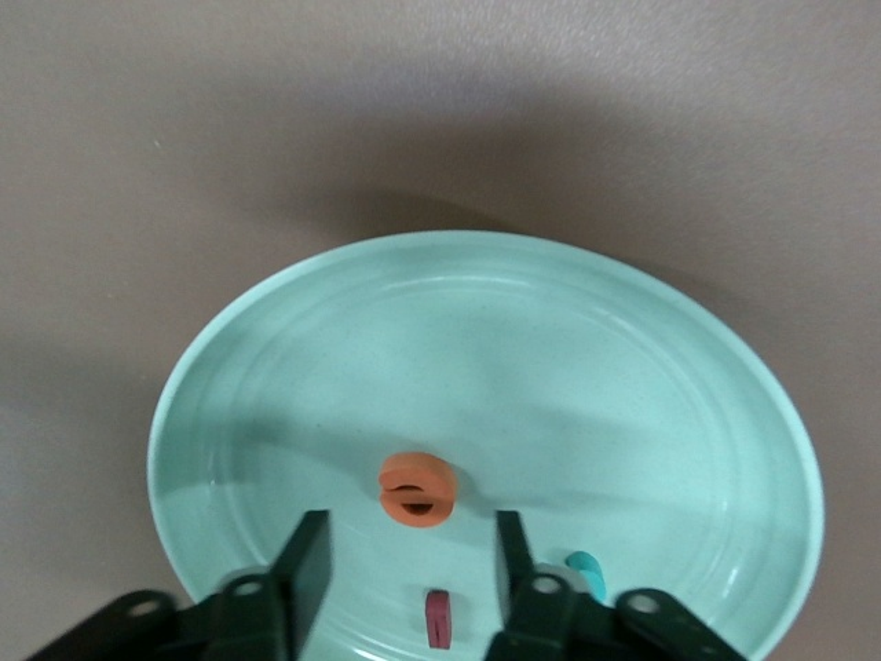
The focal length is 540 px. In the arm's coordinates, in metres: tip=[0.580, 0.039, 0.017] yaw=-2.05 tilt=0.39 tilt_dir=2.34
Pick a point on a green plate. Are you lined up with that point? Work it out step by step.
Green plate: pixel (592, 405)
Spot straight below the gripper: (416, 516)
Gap right in the picture ≈ 0.053 m
Gap up in the picture ≈ 0.039 m
Picture right, in the arm's axes = (cos(yaw), sin(yaw)) = (cos(-2.05), sin(-2.05)) = (-0.461, -0.887)
Picture up, in the arm's axes = (-sin(yaw), cos(yaw)) = (0.887, -0.461)
Move = gap right × picture right + gap up × picture up = 0.053 × (-0.461, -0.887) + 0.039 × (0.887, -0.461) = (0.010, -0.065) m
New position = tip + move = (0.580, 0.039) + (0.010, -0.065) = (0.590, -0.026) m
Distance to move = √(0.010² + (-0.065)²) = 0.066 m
Lined up (within 0.02 m)? 0.066 ≥ 0.02, so no
